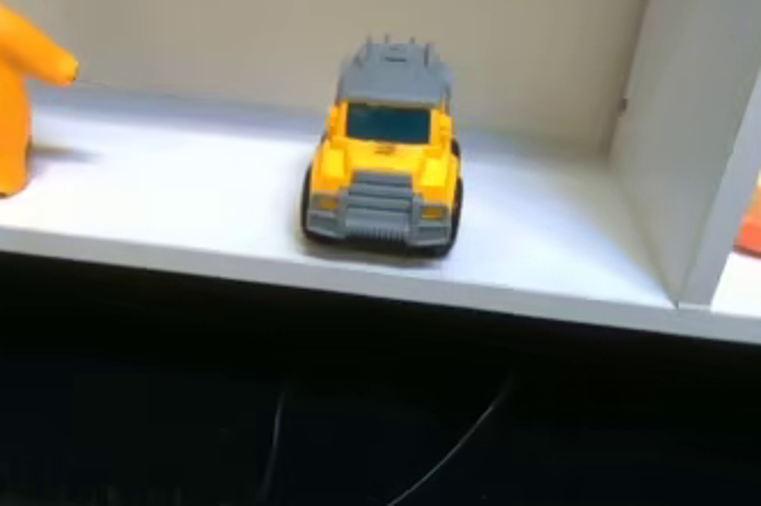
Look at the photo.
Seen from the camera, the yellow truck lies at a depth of 28.2 cm.
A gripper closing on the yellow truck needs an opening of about 5.5 cm.
